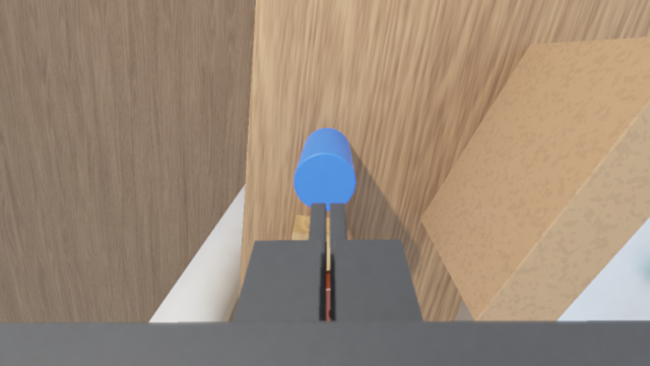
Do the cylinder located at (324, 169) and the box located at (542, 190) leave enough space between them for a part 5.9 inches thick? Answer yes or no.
No.
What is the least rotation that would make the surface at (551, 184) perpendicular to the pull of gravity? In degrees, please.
90 degrees.
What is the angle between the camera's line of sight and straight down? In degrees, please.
20 degrees.
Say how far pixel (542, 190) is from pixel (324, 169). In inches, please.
5.1 inches.
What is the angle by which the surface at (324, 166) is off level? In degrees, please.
0 degrees.
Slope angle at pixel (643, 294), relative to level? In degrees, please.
0 degrees.
